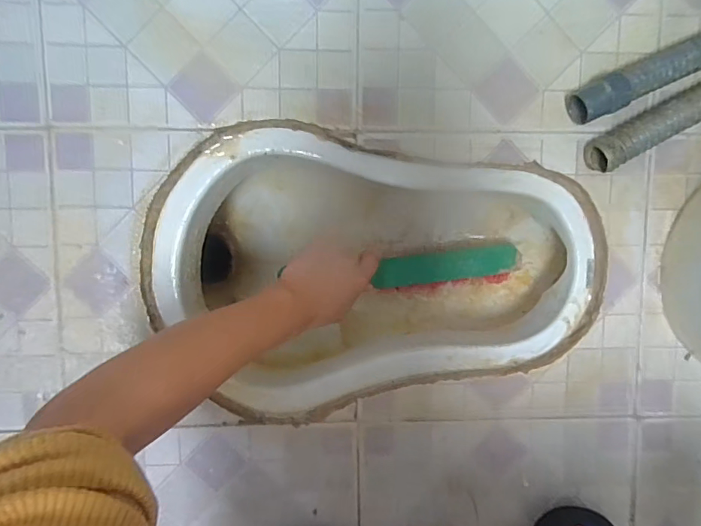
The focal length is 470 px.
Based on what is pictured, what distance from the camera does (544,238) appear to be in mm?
572

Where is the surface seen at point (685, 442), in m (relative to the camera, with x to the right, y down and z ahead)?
(0.363, 0.195, 0.507)

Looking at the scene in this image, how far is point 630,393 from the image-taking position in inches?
19.69

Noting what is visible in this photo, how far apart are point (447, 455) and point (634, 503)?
0.213m

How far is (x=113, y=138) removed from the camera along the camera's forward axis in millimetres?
444

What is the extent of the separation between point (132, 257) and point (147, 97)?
0.153m

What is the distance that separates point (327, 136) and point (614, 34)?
299mm

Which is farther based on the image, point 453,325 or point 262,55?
point 453,325

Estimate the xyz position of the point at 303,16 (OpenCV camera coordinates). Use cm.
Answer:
(-4.5, -23.4, 44.4)

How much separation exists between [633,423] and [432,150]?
0.364m

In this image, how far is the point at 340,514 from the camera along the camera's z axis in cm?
49.7

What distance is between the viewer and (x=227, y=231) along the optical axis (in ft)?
2.235

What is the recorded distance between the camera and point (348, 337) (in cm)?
60.3

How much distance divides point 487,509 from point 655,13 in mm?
534

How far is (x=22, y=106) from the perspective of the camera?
1.432 feet

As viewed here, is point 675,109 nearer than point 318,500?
Yes

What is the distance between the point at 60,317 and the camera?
45.9cm

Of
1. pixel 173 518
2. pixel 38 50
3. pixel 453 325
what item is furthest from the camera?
pixel 453 325

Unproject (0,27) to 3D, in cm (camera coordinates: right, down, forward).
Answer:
(-31.8, -21.4, 42.5)

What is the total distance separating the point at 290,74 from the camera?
1.474ft

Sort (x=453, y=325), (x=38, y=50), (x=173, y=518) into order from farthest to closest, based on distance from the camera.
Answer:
(x=453, y=325) → (x=173, y=518) → (x=38, y=50)

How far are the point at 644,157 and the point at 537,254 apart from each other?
15.9 cm

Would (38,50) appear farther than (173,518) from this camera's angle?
No
